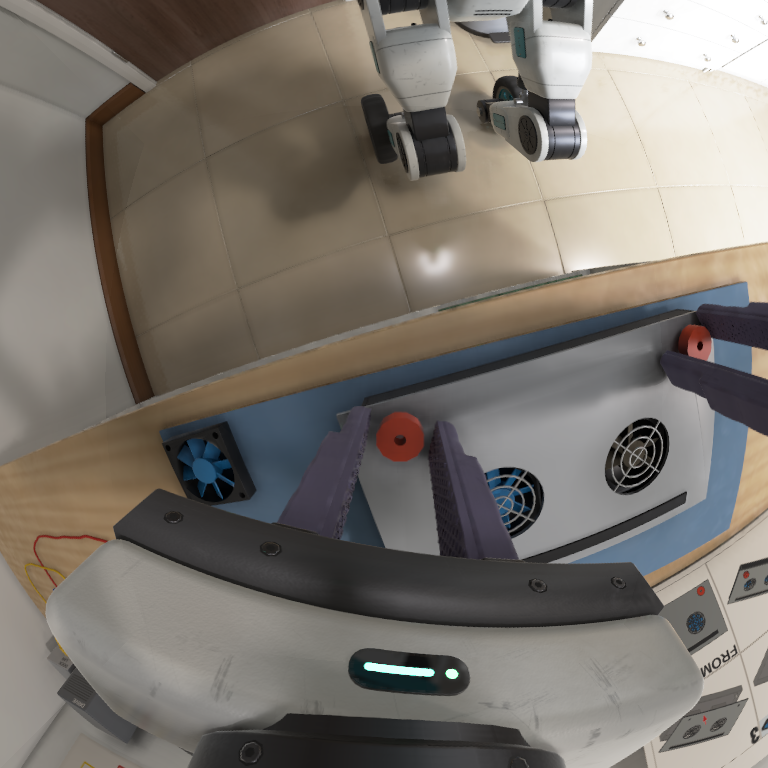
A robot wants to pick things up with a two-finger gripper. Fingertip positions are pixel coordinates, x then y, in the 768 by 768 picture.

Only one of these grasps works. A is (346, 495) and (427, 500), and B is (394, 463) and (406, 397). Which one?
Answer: B

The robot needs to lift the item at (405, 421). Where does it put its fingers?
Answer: [[360, 429], [440, 432]]

